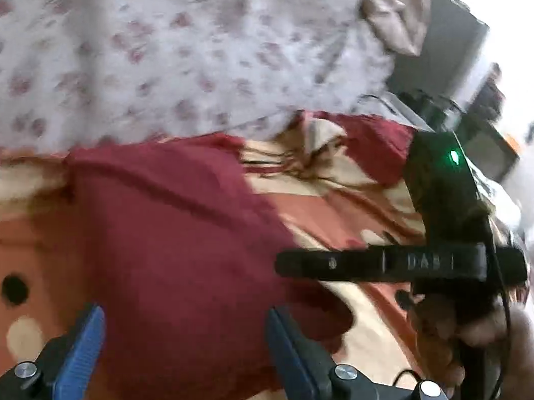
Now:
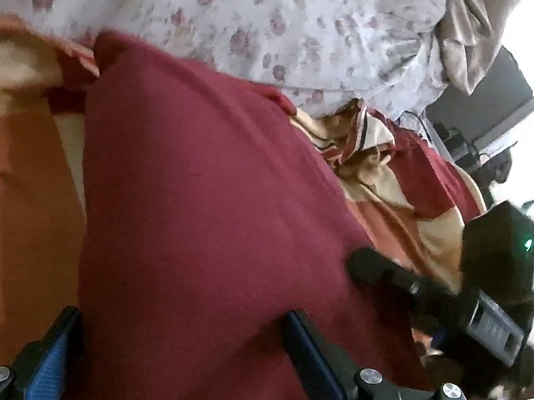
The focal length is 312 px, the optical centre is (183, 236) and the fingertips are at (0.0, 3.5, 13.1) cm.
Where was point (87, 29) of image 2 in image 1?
[73, 141]
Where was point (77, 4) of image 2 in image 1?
[61, 125]
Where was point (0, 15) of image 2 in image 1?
[14, 149]
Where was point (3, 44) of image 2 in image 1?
[22, 166]
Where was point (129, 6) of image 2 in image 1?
[95, 116]
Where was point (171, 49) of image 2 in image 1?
[134, 135]
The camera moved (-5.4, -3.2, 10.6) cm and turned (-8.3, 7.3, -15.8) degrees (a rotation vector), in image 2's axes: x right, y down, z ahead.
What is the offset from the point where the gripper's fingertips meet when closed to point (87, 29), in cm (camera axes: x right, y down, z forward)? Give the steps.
Match in image 1: (73, 141)
Lens distortion: too large to triangulate
Depth by eye ≈ 20.6 cm
Right of the camera ≈ -7.9 cm
Down from the camera ≈ -17.1 cm
From the fingertips = (right, down, depth) − fingertips = (-7.9, -17.1, 20.6) − (0.0, 3.5, 13.1) = (-7.9, -20.6, 7.5) cm
Between the fingers? no
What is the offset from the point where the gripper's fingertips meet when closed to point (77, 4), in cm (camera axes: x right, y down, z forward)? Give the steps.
Match in image 1: (61, 125)
Lens distortion: too large to triangulate
Depth by eye ≈ 18.8 cm
Right of the camera ≈ -8.5 cm
Down from the camera ≈ -18.6 cm
From the fingertips = (right, down, depth) − fingertips = (-8.5, -18.6, 18.8) − (0.0, 3.5, 13.1) = (-8.5, -22.1, 5.7) cm
Between the fingers? no
